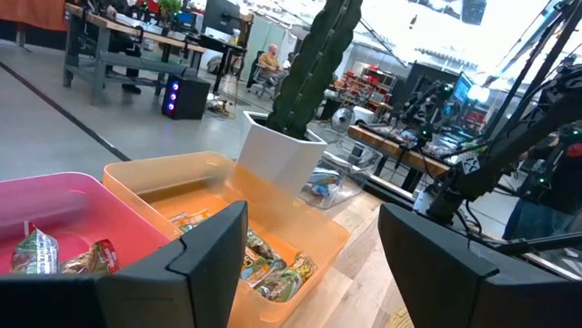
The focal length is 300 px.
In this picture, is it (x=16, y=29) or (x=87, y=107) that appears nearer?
(x=87, y=107)

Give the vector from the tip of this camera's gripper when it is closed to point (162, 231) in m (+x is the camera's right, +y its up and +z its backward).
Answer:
(-0.135, -0.043, -0.170)

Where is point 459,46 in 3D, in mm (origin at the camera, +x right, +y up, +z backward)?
(2393, 1735, -4198)

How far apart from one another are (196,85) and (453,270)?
3640 mm

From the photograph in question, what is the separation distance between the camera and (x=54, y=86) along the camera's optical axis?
9.783 feet

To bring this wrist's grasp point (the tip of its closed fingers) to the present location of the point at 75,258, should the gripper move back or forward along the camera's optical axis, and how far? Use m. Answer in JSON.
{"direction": "forward", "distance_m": 0.149}

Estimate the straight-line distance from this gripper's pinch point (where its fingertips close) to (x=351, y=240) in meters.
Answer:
0.425

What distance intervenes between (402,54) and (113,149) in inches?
164.61

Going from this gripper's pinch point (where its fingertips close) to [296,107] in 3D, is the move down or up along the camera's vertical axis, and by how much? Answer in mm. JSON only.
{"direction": "up", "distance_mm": 109}

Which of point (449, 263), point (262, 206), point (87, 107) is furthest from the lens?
point (87, 107)

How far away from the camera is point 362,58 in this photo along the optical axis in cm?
475.1

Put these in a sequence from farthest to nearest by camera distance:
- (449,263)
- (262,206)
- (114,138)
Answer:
(114,138)
(262,206)
(449,263)

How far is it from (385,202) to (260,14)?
4.493 meters

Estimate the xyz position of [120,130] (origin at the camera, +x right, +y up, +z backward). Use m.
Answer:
(-1.504, 0.313, -2.543)

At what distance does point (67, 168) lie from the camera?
1.818m

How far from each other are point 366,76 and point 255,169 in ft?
14.280

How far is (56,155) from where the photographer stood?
1895 millimetres

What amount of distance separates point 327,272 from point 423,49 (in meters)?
4.818

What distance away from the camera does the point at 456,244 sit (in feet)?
0.234

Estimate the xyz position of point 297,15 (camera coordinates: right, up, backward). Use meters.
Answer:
(0.066, 2.267, -4.414)

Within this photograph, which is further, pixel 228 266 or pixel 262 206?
pixel 262 206

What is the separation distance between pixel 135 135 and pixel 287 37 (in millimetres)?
2951

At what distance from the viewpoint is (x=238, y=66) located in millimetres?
4487

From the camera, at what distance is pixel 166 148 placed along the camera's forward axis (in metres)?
2.508

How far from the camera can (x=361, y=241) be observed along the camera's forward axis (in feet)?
1.705

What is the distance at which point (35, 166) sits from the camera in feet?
5.659

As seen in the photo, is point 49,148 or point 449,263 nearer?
point 449,263
